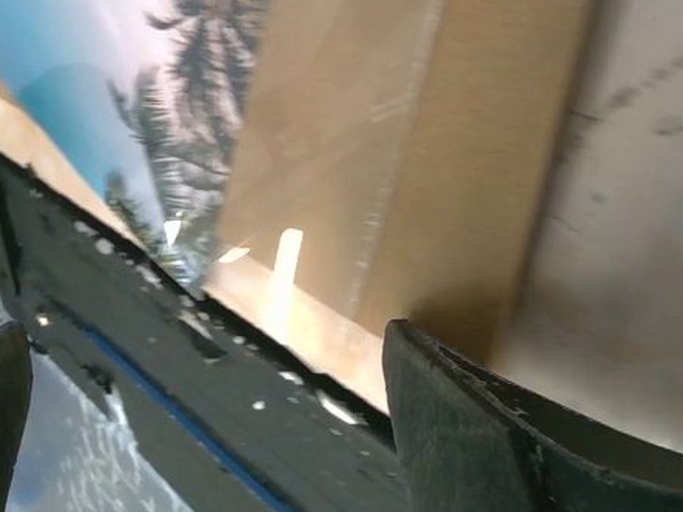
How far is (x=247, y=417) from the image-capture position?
0.23 m

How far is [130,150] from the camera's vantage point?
0.21 meters

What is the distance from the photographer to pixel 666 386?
12.3 cm

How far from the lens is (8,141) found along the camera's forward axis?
0.29 metres

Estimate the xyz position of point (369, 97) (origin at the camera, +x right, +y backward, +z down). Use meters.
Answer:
(0.005, -0.137, -0.032)

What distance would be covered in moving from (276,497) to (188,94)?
0.15 meters

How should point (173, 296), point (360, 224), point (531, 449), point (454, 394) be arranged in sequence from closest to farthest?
point (531, 449) → point (454, 394) → point (360, 224) → point (173, 296)

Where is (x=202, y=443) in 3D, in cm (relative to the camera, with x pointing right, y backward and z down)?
(-5.4, -25.5, 7.3)

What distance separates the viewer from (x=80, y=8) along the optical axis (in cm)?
19.6

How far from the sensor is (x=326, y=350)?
18.4cm

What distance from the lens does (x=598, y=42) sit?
106 mm

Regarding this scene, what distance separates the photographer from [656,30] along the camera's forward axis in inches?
3.96

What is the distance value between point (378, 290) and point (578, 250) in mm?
49

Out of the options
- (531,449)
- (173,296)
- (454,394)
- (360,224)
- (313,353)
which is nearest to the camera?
(531,449)

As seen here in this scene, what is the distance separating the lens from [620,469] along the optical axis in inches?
3.11

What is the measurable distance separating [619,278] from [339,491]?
4.80 inches

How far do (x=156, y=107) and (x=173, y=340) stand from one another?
9.8cm

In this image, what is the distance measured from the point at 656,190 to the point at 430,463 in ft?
0.19

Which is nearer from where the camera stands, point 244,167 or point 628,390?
point 628,390

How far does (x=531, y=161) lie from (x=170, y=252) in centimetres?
13.3

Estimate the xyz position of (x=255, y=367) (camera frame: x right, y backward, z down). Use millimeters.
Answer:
(-28, -215, 36)

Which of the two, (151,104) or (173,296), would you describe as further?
(173,296)
